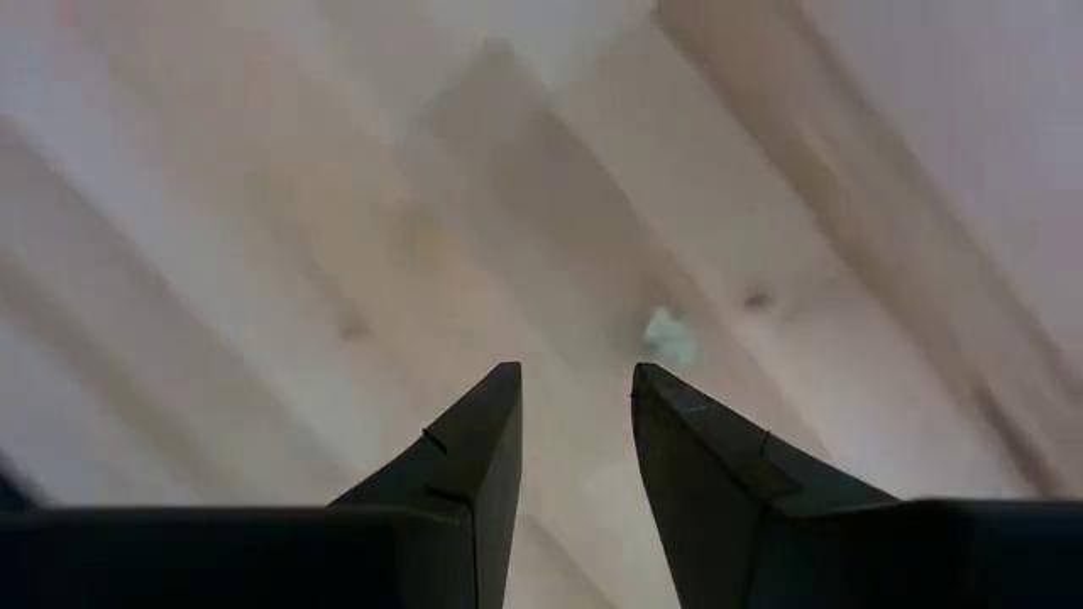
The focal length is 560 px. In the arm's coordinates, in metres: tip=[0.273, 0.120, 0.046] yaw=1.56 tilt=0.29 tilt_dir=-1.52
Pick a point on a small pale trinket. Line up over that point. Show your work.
Small pale trinket: pixel (670, 339)
Where the gripper would land: (628, 307)
Offset right in the picture ≈ 0.012 m
Offset up in the picture ≈ -0.008 m
Picture right, in the arm's axes = (cos(yaw), sin(yaw)) = (cos(1.56), sin(1.56)) = (0.011, 1.000)
Picture up, in the arm's axes = (-sin(yaw), cos(yaw)) = (-1.000, 0.011)
Move = offset right × picture right + offset up × picture up = 0.012 × (0.011, 1.000) + (-0.008) × (-1.000, 0.011) = (0.008, 0.012) m
New position = tip + move = (0.273, 0.120) + (0.008, 0.012) = (0.281, 0.132) m
Length of the move = √(0.008² + 0.012²) = 0.014 m
Lined up before moving (within 0.02 m)? 0.014 < 0.02, so yes
